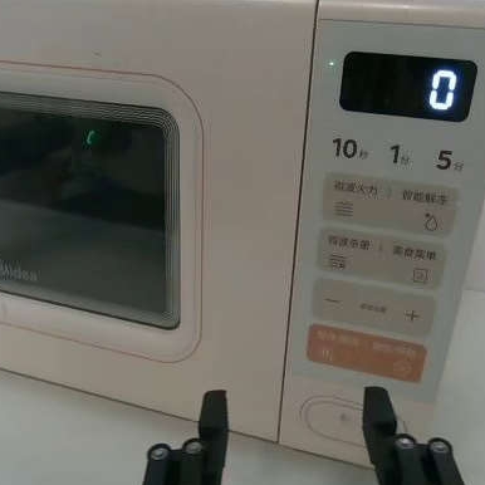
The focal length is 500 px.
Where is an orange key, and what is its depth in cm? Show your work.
Position in the image: (370, 357)
Endpoints: (308, 341), (424, 365)
Span in pixels = sqrt((424 - 308)**2 + (365 - 341)**2) = 118 px
Physical span ~ 5.9 cm
Distance from the camera = focal length * physical span / span in pixels = 500 * 5.9 / 118 = 25.0 cm
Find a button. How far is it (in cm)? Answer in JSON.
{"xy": [351, 414], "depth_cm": 26.7}
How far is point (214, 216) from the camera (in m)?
0.249
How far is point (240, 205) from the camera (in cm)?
24.3
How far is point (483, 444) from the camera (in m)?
0.323
